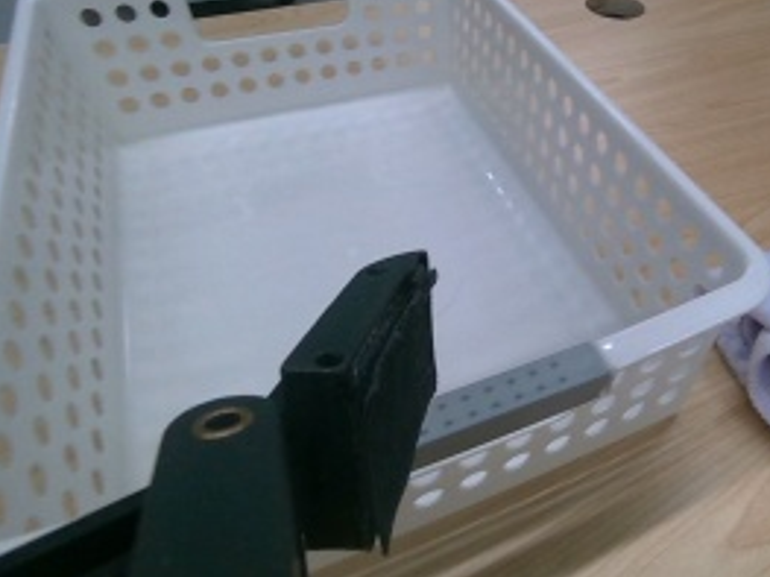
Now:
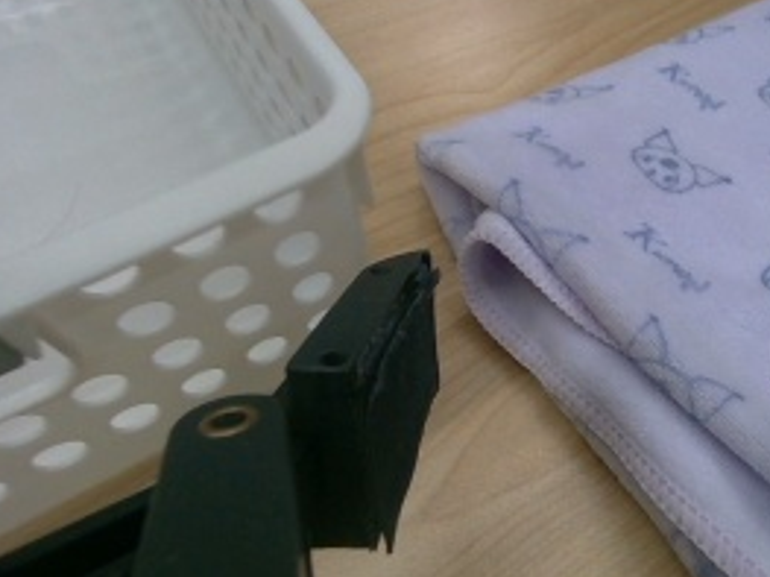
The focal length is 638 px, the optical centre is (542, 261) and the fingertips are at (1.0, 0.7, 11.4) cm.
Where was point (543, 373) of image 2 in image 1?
out of view
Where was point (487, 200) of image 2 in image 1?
[768, 324]
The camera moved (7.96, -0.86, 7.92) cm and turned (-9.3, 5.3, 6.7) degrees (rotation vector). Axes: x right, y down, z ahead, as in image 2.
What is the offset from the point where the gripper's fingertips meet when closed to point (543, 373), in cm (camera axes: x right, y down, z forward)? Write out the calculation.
Same point in image 1: out of view, so can't triangulate
Depth ≈ 16.3 cm
Right of the camera = (x - centre x) · depth / focal length = (543 - 542) · 16.3 / 638 = 0.0 cm
Down from the camera = (y - centre y) · depth / focal length = (373 - 261) · 16.3 / 638 = 2.9 cm
From the fingertips = (right, down, depth) - fingertips = (0.0, 2.9, 16.3) - (1.0, 0.7, 11.4) = (-1.0, 2.2, 4.9) cm
Between the fingers? no
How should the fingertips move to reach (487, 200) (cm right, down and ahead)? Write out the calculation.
Same point in image 1: (768, 324)
Lens distortion: small
Without the rotation = (768, 324) rotated by (9.3, -5.3, -6.7) degrees = (703, 197)
Disparity in x = 703 - 487 = 216 px
Pixels from centre = 703 - 542 = 161 px
Depth = (focal length · move right - pixels from centre · move ahead) / disparity = (638 · 7.96 - 161 · 7.92) / 216 = (5078.48 - 1275.12) / 216 = 3803.36 / 216 = 17.6 cm
Right of the camera = (x - centre x) · depth / focal length = (487 - 542) · 17.6 / 638 = -1.5 cm
Down from the camera = (y - centre y) · depth / focal length = (200 - 261) · 17.6 / 638 = -1.7 cm
From the fingertips = (right, down, depth) - fingertips = (-1.5, -1.7, 17.6) - (1.0, 0.7, 11.4) = (-2.5, -2.4, 6.2) cm
Between the fingers? no
